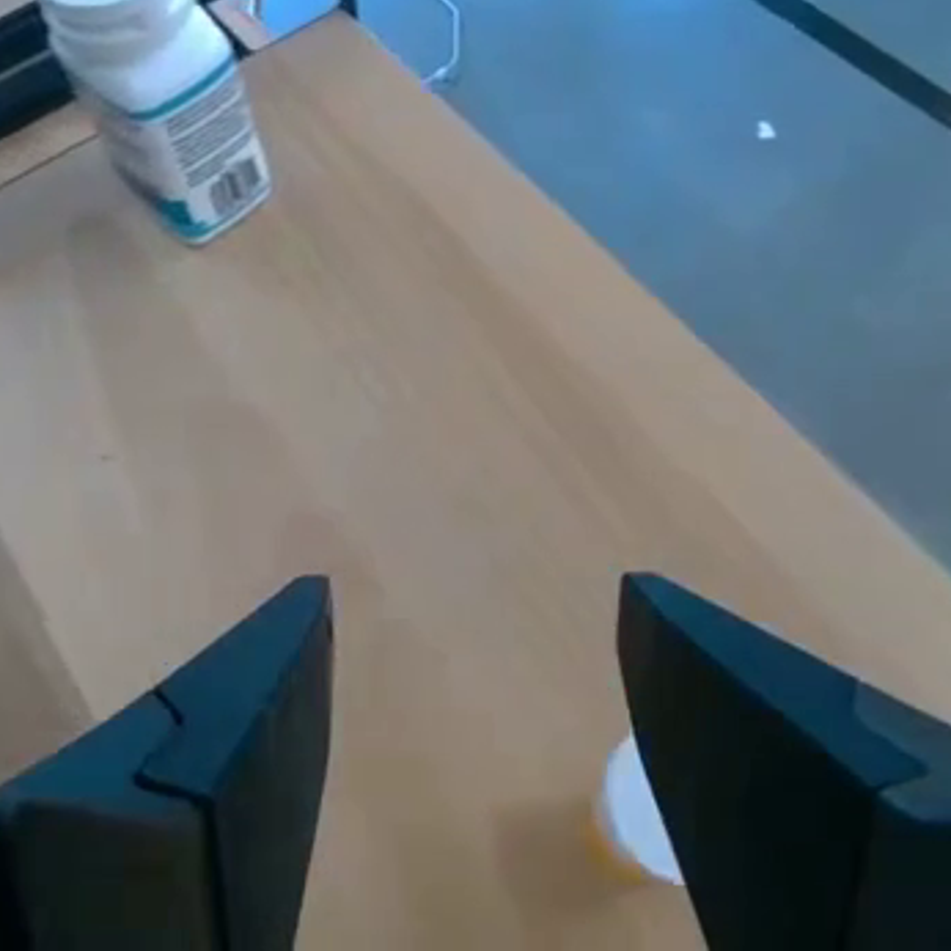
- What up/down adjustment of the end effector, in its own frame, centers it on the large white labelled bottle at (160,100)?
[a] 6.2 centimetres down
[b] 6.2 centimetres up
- b
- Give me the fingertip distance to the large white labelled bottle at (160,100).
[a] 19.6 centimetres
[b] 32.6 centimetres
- a
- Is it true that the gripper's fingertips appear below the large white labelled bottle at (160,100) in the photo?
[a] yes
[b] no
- a
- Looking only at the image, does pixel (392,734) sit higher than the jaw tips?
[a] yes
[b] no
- b
